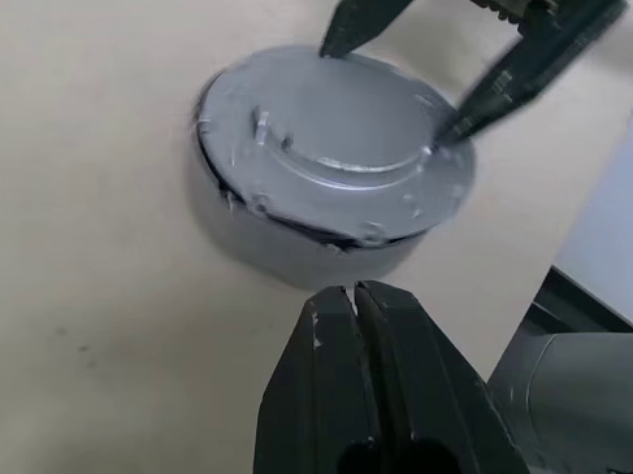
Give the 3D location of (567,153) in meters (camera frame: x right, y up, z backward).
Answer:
(0.121, 0.040, -0.253)

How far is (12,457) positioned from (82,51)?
0.487 ft

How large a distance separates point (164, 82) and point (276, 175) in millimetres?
79

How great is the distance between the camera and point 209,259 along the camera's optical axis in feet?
0.531

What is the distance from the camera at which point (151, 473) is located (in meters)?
0.124

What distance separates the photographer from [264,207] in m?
0.149

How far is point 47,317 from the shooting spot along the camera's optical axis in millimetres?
137

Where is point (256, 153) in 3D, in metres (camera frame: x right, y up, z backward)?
(-0.018, 0.025, -0.156)

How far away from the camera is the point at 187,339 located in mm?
146

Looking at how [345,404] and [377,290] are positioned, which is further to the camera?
[377,290]

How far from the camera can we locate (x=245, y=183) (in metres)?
0.150

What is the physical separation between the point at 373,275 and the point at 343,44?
0.087 m

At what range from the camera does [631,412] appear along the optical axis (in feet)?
1.027

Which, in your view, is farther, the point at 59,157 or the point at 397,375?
the point at 59,157

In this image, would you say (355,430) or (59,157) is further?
(59,157)

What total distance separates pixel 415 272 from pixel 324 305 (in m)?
0.105

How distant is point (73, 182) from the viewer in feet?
0.533
